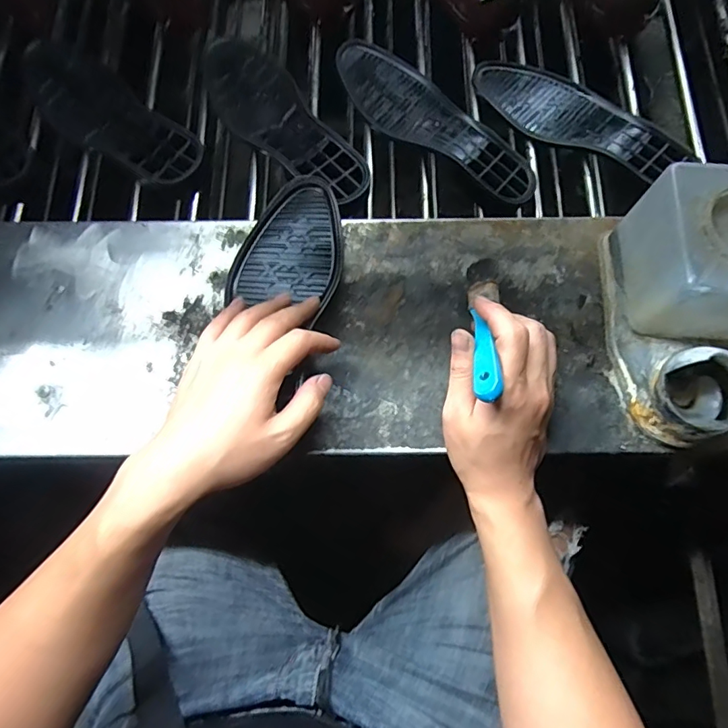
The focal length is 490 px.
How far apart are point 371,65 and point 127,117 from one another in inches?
11.49

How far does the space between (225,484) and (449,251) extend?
11.85 inches

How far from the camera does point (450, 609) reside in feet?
1.70

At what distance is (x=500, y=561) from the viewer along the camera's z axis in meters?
0.37

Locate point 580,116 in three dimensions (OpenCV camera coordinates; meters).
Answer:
(0.258, -0.295, 0.588)

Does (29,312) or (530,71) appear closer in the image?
(29,312)

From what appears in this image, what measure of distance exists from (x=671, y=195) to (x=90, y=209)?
0.76m

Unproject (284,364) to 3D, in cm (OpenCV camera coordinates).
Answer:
(-5.8, 0.0, 35.7)

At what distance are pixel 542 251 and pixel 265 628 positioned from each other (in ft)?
1.61

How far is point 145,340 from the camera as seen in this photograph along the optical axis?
0.46 m

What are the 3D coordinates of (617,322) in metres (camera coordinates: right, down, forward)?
(0.226, -0.037, 0.440)

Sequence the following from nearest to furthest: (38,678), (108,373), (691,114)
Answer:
(38,678)
(108,373)
(691,114)

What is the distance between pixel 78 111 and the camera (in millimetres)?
608

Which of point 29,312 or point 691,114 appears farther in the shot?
point 691,114

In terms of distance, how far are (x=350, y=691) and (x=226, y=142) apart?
74.8 cm

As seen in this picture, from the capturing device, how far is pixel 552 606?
344mm

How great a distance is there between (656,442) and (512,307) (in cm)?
17.0

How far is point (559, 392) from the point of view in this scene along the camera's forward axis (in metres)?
0.44

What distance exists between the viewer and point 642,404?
0.42m

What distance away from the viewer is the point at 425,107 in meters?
0.58

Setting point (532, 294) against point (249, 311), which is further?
point (532, 294)

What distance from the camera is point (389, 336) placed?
0.46 meters

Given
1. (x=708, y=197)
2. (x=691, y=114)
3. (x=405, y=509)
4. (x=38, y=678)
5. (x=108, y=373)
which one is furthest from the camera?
(x=405, y=509)
